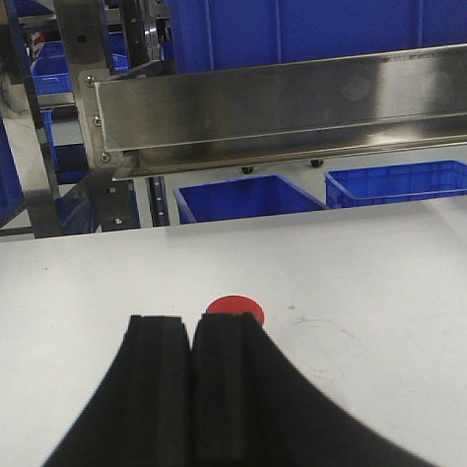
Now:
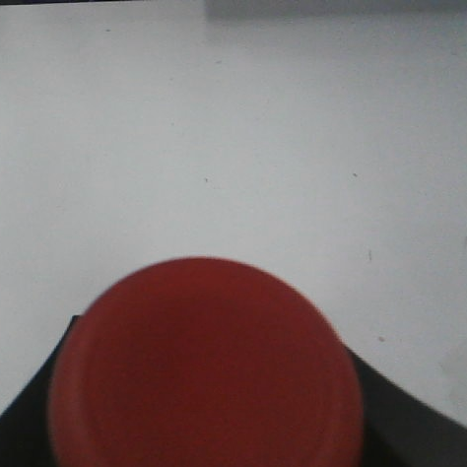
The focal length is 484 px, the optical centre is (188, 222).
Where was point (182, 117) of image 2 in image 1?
[161, 274]
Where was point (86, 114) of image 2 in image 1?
[119, 278]
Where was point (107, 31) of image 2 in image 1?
[124, 241]
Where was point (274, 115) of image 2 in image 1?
[199, 270]
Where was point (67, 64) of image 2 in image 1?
[108, 257]
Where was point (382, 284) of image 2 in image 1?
hidden
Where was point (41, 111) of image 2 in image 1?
[99, 278]
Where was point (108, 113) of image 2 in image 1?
[129, 276]
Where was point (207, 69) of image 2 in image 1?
[169, 254]
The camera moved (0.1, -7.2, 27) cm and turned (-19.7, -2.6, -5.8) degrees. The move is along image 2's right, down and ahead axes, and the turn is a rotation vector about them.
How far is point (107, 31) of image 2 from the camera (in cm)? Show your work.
In image 1: (124, 241)
Lens distortion: small
With the camera's turn undone = (124, 241) rotated by (19.7, 2.6, 5.8) degrees = (151, 65)
Disparity in x = 151 - 107 = 44 px
Pixels from centre = 151 - 188 = -37 px
Depth = (focal length × move right - pixels from centre × move ahead) / disparity = (484 × 0.1 - (-37) × 27) / 44 = (48.4 - (-999)) / 44 = 1047.4 / 44 = 23.8 cm
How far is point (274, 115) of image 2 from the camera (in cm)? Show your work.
In image 1: (199, 270)
Lens distortion: small
With the camera's turn undone = (199, 270) rotated by (19.7, 2.6, 5.8) degrees = (225, 103)
Disparity in x = 225 - 274 = -49 px
Pixels from centre = 225 - 188 = 37 px
Depth = (focal length × move right - pixels from centre × move ahead) / disparity = (484 × 0.1 - 37 × 27) / (-49) = (48.4 - 999) / (-49) = -950.6 / (-49) = 19.4 cm
